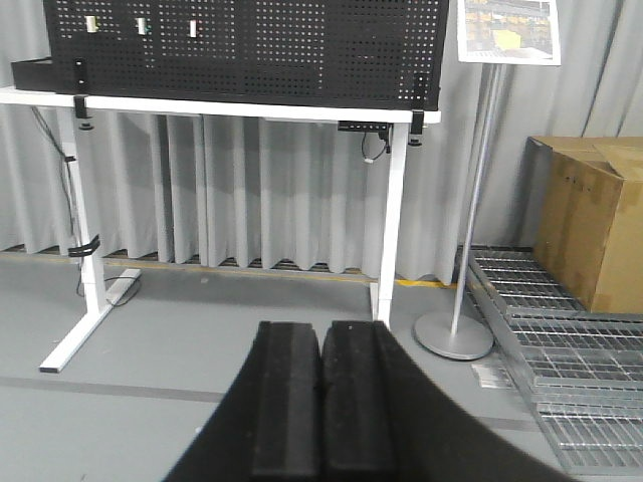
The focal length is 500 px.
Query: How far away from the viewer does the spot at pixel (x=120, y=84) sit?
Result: roughly 1.29 m
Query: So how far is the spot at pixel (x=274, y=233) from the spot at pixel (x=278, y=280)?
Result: roughly 0.21 m
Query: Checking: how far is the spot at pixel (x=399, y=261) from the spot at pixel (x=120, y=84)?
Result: roughly 1.38 m
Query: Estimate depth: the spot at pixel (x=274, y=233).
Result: roughly 2.18 m
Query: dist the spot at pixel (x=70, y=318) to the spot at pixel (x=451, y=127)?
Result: roughly 1.61 m
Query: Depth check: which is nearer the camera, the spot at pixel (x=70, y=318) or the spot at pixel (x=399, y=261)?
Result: the spot at pixel (x=70, y=318)
